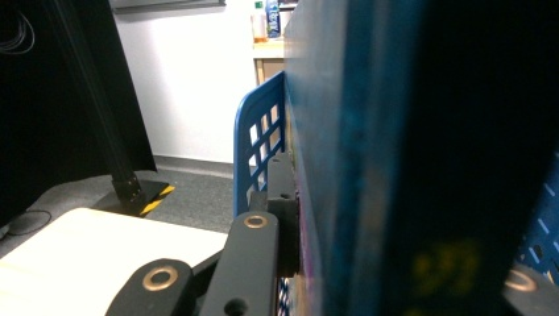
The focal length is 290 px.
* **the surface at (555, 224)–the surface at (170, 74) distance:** 1.61 m
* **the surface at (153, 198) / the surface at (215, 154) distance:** 0.42 m
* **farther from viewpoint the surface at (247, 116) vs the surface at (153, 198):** The surface at (153, 198)
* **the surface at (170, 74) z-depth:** 1.51 m
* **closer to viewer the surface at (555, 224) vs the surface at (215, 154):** The surface at (555, 224)
